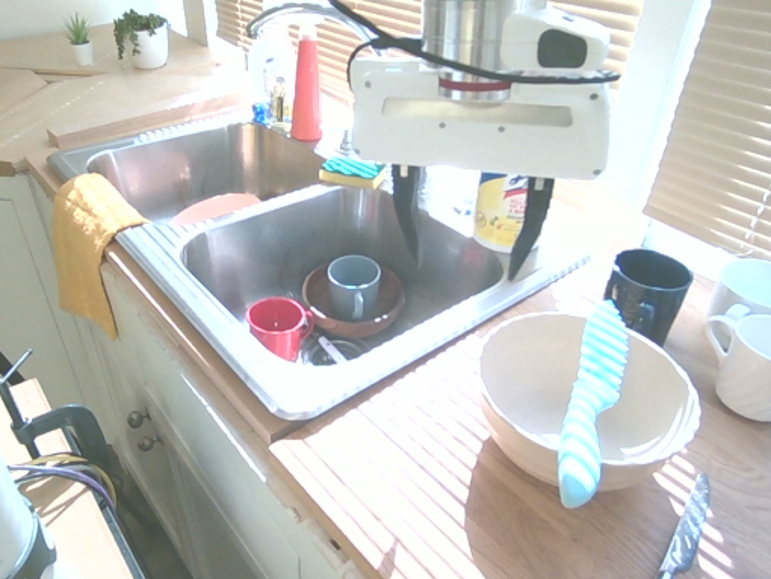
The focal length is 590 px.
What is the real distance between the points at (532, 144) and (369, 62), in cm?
14.3
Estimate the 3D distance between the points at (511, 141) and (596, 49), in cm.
8.4
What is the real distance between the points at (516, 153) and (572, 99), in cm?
5.3
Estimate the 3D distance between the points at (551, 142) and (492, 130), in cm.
4.3
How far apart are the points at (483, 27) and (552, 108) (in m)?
0.08
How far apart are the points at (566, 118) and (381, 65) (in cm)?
14.2
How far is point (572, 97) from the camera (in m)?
0.41
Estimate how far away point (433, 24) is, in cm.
40.8
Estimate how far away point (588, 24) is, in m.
0.40
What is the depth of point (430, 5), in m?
0.41
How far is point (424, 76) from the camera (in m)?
0.44
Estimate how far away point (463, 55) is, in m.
0.40
